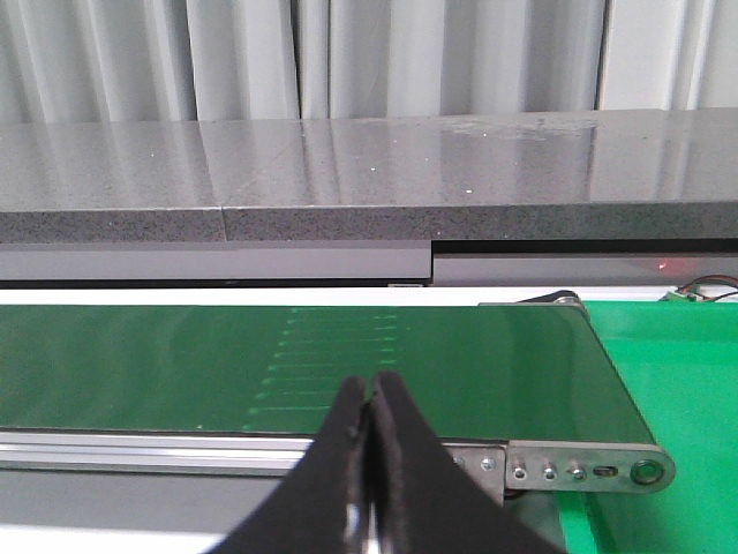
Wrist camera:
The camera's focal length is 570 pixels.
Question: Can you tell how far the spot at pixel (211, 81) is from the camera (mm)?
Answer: It's roughly 1167 mm from the lens.

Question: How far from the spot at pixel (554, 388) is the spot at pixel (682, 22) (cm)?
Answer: Roughly 98.7 cm in a straight line.

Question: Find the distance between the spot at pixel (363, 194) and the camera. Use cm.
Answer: The depth is 62.9 cm.

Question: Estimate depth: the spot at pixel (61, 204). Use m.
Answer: Approximately 0.630 m.

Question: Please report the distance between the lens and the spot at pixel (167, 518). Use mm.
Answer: Depth: 347 mm.

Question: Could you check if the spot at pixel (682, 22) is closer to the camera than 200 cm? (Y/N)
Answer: Y

